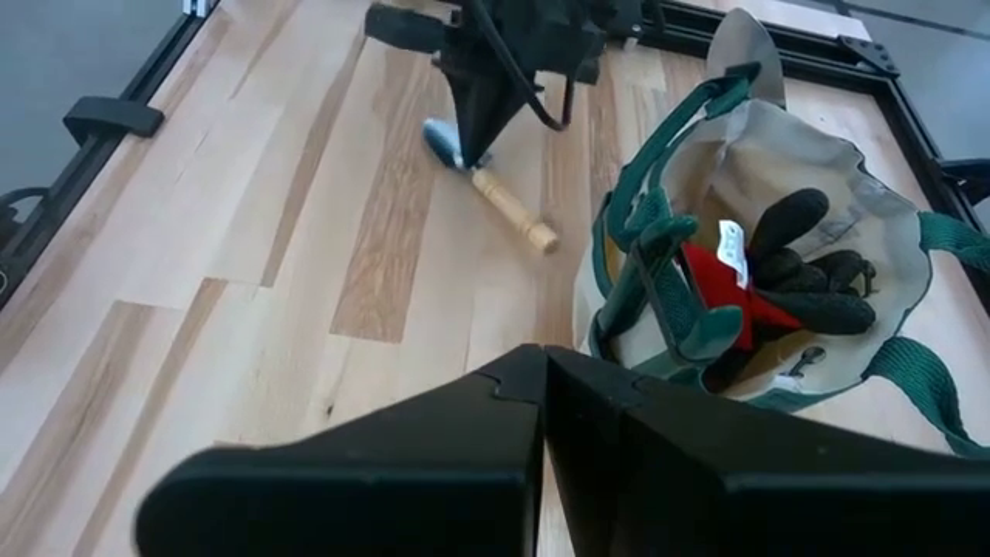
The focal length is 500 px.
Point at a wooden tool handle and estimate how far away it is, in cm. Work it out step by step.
Location: (537, 232)
Edge pixels: (476, 170), (554, 248)
Size in the image = √((554 − 476)² + (248 − 170)²) = 110 px
True size ≈ 9.3 cm
Distance = focal length × true size ÷ size in the image = 500 × 9.3 ÷ 110 = 42.3 cm
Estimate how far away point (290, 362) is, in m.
0.306
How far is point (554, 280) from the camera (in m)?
0.373
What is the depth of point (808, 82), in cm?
57.9
